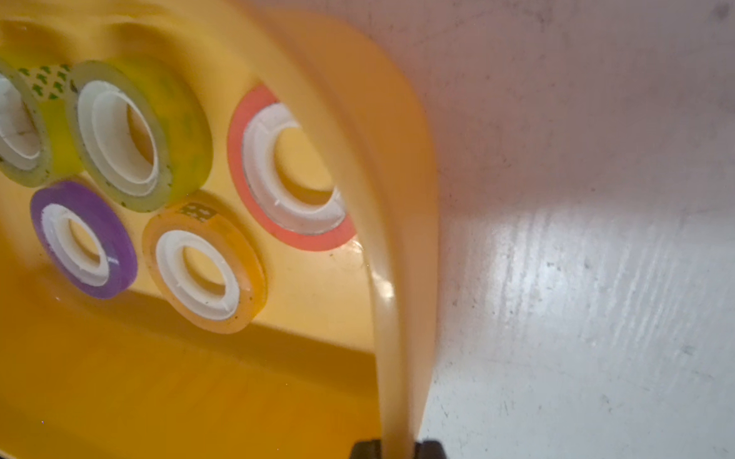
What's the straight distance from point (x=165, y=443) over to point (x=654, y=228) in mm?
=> About 186 mm apart.
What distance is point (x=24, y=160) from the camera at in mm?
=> It's roughly 182 mm from the lens.
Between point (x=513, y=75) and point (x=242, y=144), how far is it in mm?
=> Close to 90 mm.
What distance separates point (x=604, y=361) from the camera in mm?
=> 129 mm or so.
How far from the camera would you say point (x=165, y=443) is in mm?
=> Roughly 173 mm from the viewpoint.
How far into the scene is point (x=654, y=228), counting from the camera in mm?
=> The camera is 107 mm from point (x=654, y=228).
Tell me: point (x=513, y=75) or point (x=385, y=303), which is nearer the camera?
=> It's point (x=385, y=303).
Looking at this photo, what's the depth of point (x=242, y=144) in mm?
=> Looks like 147 mm.
